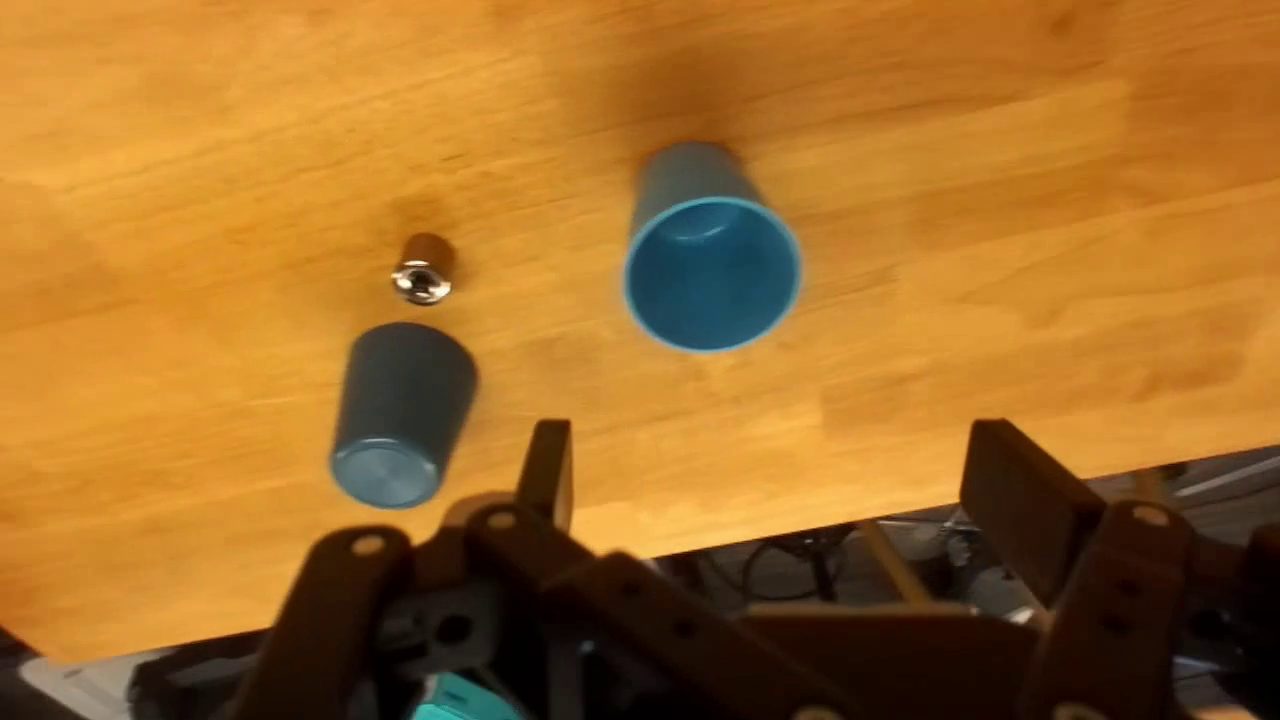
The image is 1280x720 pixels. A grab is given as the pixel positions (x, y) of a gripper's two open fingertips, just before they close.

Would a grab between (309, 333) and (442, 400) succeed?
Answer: No

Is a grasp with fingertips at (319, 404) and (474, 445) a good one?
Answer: Yes

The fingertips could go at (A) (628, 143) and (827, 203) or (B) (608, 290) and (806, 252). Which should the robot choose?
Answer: B

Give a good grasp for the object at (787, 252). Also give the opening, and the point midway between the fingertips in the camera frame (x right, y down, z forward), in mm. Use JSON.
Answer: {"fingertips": [[604, 276], [807, 233]], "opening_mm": 90, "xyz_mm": [26, -47, 321]}

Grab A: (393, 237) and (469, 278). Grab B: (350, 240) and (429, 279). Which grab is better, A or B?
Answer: A

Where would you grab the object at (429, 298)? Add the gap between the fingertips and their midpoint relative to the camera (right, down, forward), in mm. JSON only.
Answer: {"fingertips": [[379, 246], [474, 281]], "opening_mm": 50, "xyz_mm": [-113, -52, 382]}

